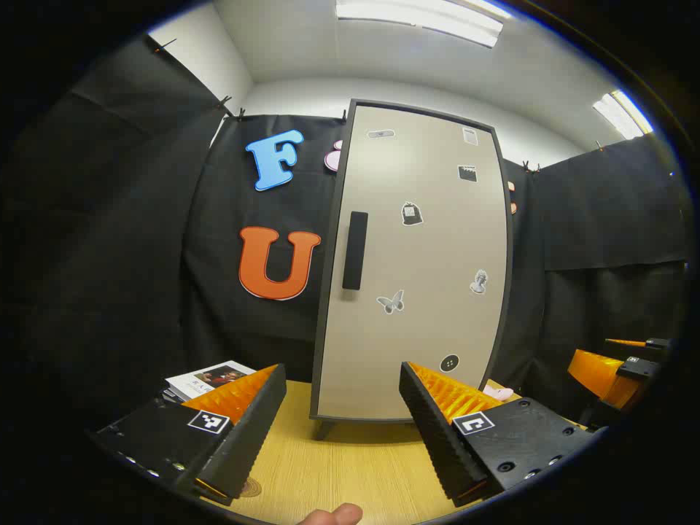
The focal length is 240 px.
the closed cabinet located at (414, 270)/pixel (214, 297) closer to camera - The closed cabinet located at (414, 270).
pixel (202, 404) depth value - 7.6 cm.
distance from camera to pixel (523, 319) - 97.7 cm.
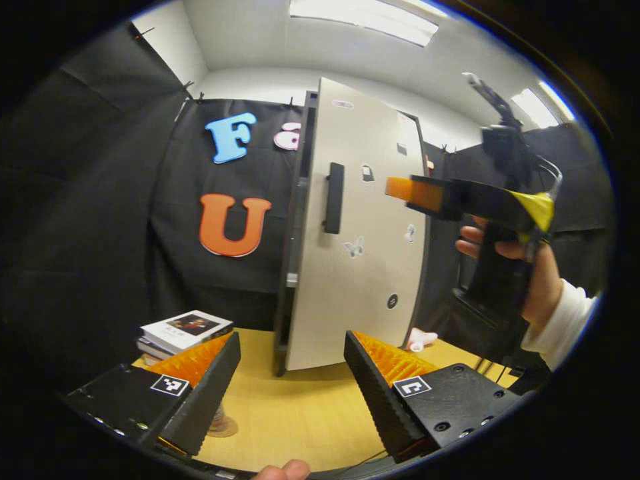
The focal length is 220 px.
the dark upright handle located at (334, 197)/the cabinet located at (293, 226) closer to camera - The dark upright handle.
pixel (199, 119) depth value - 87.8 cm.
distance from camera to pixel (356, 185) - 43.7 cm.
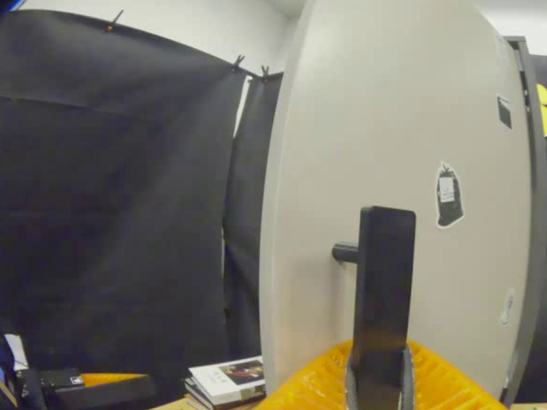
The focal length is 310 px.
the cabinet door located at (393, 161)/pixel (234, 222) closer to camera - The cabinet door located at (393, 161).
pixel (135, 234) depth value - 102.2 cm.
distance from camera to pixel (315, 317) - 13.6 cm.
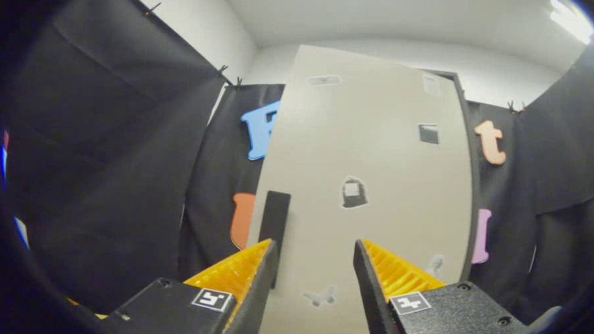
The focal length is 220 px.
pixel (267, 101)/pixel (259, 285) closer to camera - Pixel (259, 285).
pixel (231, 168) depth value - 89.9 cm.
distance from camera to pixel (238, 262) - 11.9 cm.
